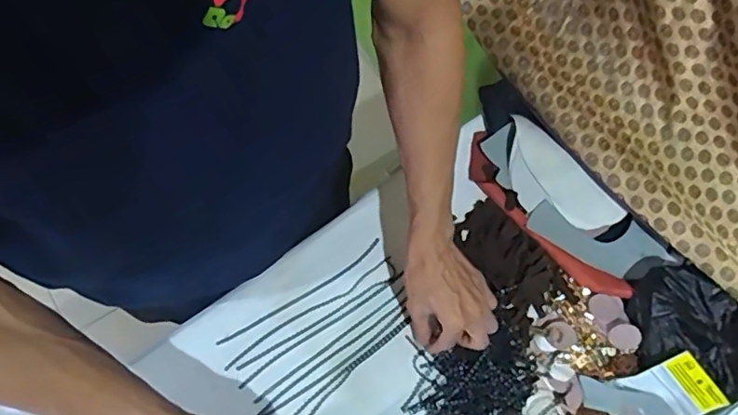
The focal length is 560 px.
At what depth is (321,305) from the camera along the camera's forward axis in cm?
68.4

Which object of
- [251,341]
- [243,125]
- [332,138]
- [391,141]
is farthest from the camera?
[391,141]

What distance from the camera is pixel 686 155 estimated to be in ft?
2.288

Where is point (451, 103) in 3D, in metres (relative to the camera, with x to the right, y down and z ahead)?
(0.069, -0.087, 0.466)

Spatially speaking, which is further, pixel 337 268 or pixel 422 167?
pixel 337 268

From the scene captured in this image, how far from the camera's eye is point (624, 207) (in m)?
0.695

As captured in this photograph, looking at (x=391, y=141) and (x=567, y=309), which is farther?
(x=391, y=141)

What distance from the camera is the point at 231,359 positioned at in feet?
2.181

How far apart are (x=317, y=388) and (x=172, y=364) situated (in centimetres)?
17.2

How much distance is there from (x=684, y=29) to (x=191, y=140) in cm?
55.6

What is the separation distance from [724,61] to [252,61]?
0.538 metres

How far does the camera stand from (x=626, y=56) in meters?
0.701

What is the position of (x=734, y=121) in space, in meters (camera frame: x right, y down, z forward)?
(0.419, -0.099, 0.637)

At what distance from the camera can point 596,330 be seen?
668mm

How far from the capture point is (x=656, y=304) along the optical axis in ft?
2.055

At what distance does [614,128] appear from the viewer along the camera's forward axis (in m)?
0.705

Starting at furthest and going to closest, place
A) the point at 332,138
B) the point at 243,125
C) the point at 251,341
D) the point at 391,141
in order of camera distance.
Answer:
the point at 391,141 → the point at 251,341 → the point at 332,138 → the point at 243,125

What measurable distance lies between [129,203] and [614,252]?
57.6 centimetres

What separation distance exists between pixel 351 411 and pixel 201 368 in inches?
7.28

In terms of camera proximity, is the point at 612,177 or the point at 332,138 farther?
the point at 612,177

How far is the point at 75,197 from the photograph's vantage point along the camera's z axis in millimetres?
343

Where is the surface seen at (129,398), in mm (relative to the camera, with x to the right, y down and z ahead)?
(-196, 156, 454)

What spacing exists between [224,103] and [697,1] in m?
0.528
